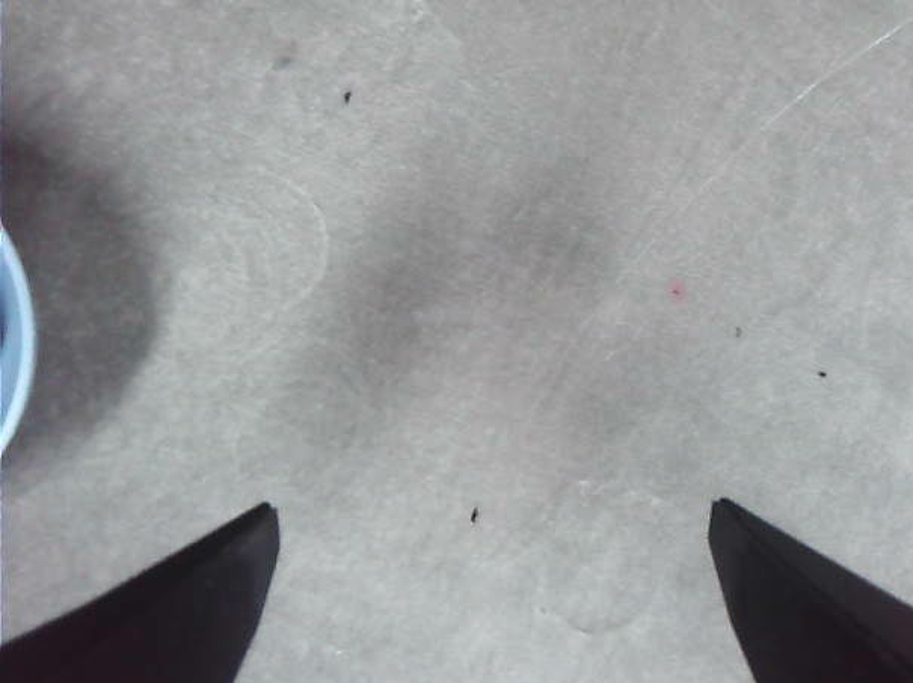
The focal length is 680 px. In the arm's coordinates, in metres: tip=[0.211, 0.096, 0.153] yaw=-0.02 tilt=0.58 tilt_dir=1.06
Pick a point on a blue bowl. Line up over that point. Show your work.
Blue bowl: at (18, 343)
Going straight down, the gripper lands at: (384, 483)
Error right in the image ≈ -0.102 m
Error up in the image ≈ 0.037 m
Image right, in the arm's axes = (cos(yaw), sin(yaw)) = (cos(-0.02), sin(-0.02)) = (1.000, -0.020)
Image up, in the arm's axes = (-sin(yaw), cos(yaw)) = (0.020, 1.000)
Move = error right * image right + error up * image up = -0.102 * (1.000, -0.020) + 0.037 * (0.020, 1.000) = (-0.101, 0.039) m
New position = tip + move = (0.211, 0.096) + (-0.101, 0.039) = (0.110, 0.135) m
Length of the move = sqrt((-0.101)^2 + 0.039^2) = 0.108 m
Already lined up (within 0.02 m)? 0.108 >= 0.02, so no
